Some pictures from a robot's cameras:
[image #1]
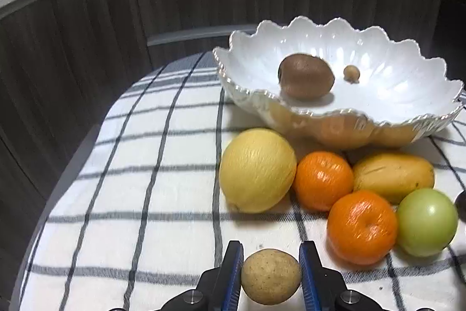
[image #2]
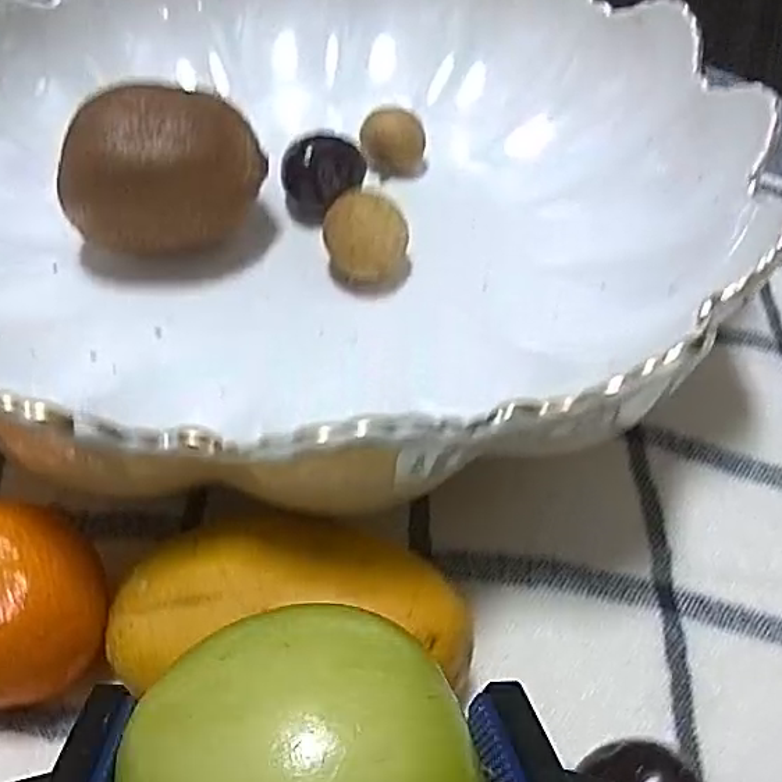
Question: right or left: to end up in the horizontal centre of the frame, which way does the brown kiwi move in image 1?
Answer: left

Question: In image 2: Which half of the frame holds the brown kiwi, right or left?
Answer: left

